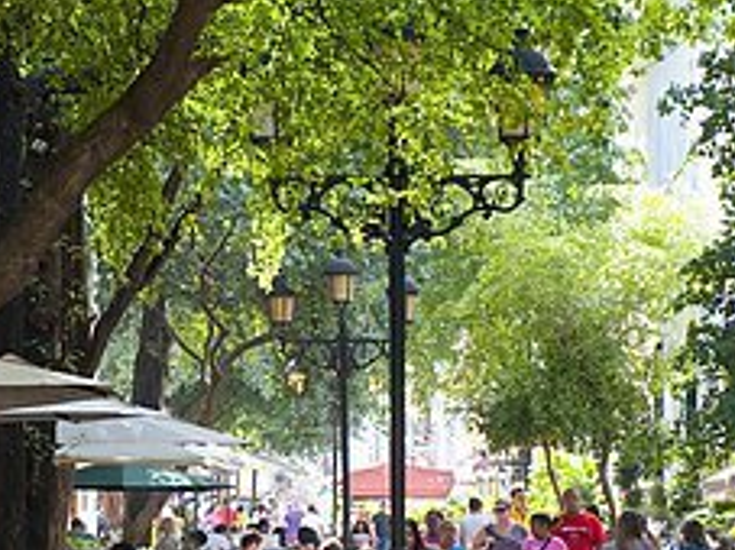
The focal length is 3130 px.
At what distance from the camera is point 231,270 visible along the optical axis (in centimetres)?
4819

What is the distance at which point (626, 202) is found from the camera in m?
51.1

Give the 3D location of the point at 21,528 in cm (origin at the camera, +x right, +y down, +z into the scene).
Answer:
(-263, 193, 2368)

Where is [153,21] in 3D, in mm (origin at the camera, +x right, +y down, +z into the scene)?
(-1328, -1578, 19514)

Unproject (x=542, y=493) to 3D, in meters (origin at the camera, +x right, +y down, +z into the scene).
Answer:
(3.60, 4.50, 64.26)

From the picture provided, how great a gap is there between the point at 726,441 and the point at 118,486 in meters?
12.6

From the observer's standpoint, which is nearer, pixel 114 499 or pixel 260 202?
pixel 260 202

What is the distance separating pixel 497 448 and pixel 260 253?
2031cm

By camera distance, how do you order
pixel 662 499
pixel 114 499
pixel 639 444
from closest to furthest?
1. pixel 639 444
2. pixel 662 499
3. pixel 114 499

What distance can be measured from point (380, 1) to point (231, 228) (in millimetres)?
24290

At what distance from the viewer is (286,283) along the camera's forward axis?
39619mm

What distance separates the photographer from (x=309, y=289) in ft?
157

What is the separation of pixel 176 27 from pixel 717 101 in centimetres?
1562

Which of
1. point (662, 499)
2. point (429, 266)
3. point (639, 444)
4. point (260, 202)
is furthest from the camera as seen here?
point (429, 266)

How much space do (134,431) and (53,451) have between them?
16.4ft

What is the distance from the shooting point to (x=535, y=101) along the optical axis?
66.3 ft

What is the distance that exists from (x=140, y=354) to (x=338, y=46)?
24.0 m

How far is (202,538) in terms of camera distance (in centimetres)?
3951

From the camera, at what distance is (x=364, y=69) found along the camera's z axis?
1941 cm

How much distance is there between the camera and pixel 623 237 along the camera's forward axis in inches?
1920

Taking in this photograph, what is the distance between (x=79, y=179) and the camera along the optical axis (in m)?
11.1
